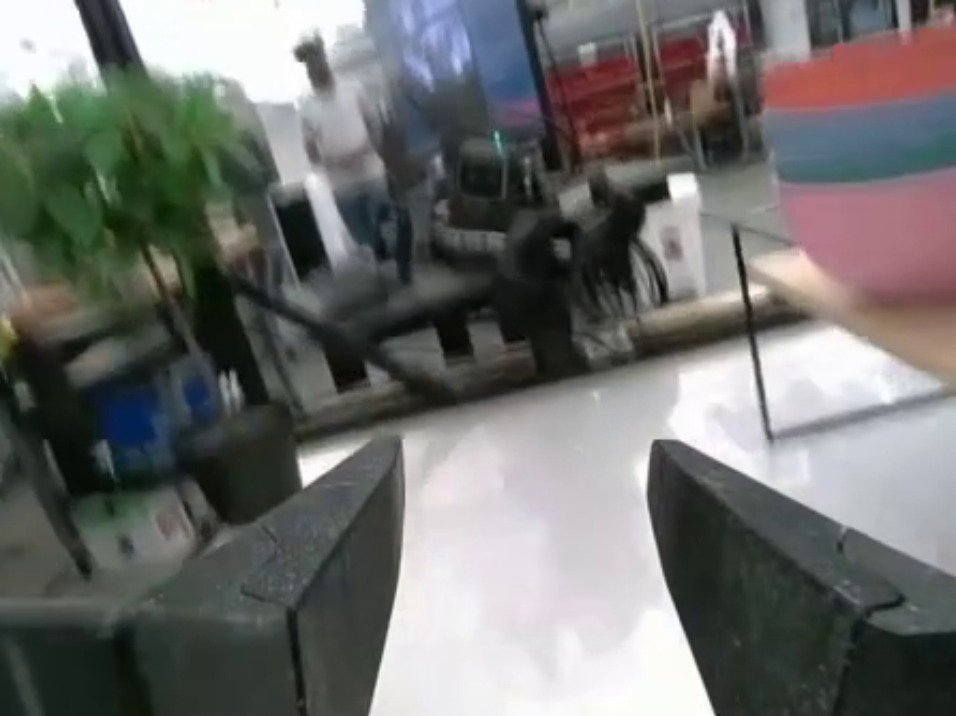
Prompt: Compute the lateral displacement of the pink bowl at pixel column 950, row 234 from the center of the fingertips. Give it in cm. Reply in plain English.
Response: Laterally, the pink bowl at pixel column 950, row 234 lies away from the gripper tips by 23.3 cm right.

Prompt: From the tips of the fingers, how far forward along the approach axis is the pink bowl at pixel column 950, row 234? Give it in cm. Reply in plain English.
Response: Along the tool axis, the pink bowl at pixel column 950, row 234 sits beyond the tool tip by 24.5 cm.

